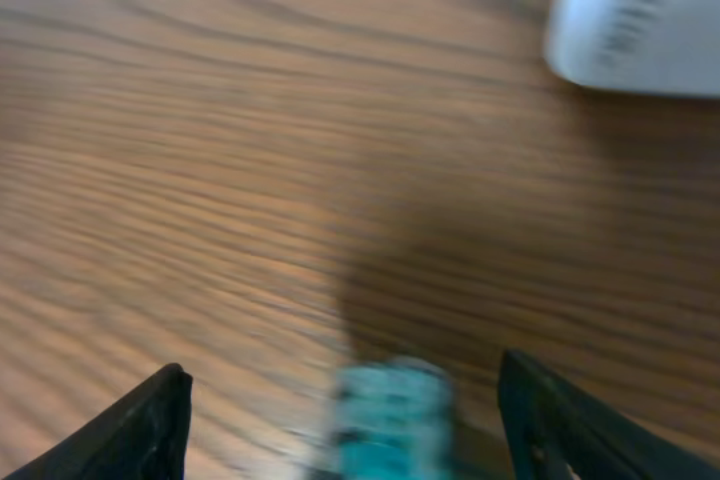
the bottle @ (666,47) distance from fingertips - 13.8 cm
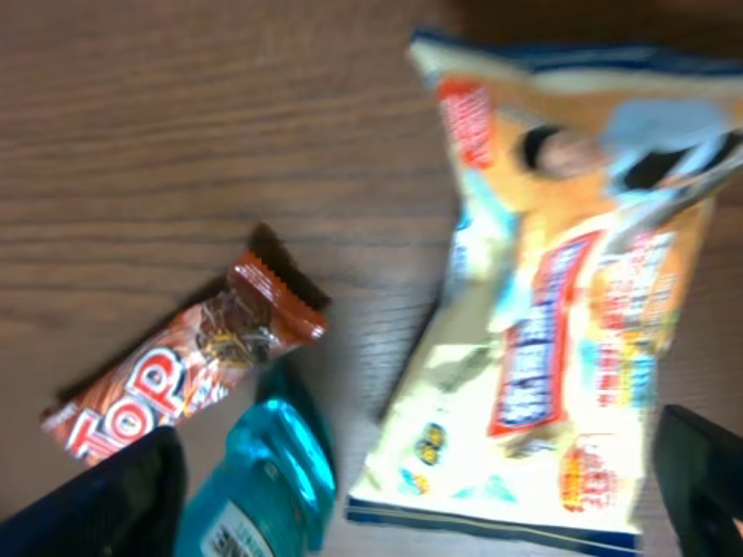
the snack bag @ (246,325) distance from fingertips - 14.9 cm
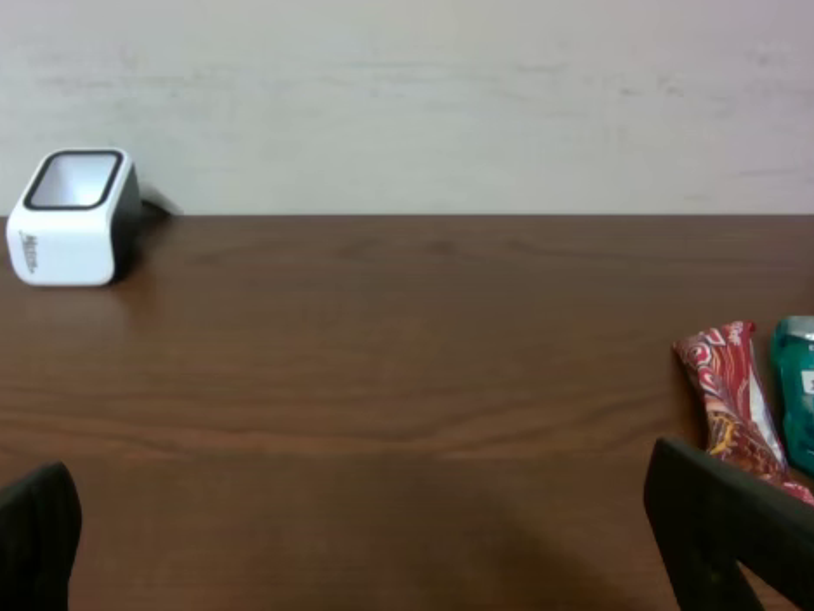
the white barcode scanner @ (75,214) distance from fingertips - 43.7 cm
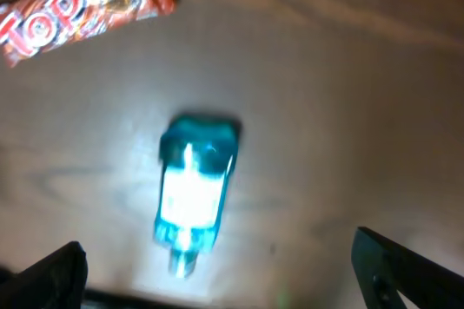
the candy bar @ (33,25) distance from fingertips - 25.6 cm
